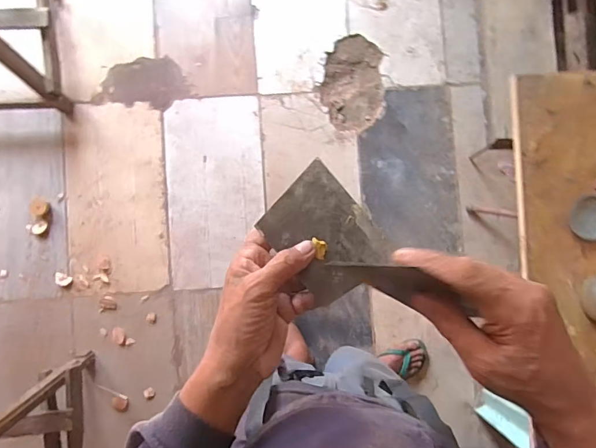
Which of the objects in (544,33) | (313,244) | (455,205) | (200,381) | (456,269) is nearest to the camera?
(456,269)

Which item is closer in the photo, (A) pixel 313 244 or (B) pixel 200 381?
(B) pixel 200 381

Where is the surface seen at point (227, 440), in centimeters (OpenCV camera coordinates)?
(-6.3, 19.5, 38.7)

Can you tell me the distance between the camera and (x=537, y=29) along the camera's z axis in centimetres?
116.2

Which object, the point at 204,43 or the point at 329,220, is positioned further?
the point at 204,43

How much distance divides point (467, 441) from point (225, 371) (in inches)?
47.10

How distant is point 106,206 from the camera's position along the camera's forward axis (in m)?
1.392

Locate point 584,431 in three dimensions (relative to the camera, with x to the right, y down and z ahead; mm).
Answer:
(198, 143, 280)

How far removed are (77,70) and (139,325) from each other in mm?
789

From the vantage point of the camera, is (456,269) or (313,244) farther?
(313,244)

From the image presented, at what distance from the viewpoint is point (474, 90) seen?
4.276 ft

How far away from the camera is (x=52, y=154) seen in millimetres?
1419

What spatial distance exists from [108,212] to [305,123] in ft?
2.195

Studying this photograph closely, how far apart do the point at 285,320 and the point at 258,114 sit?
108.1 cm

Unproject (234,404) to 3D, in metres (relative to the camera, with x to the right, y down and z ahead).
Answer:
(-0.054, 0.156, 0.373)

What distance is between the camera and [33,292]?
136.1 cm

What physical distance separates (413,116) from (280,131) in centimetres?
41.6

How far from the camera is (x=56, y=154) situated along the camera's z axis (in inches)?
55.89

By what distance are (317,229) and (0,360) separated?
4.429 feet

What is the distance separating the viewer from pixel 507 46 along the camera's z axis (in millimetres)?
1163

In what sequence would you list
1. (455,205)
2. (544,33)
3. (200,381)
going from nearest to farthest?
1. (200,381)
2. (544,33)
3. (455,205)

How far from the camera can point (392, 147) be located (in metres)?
1.354

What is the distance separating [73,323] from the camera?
1.349 metres
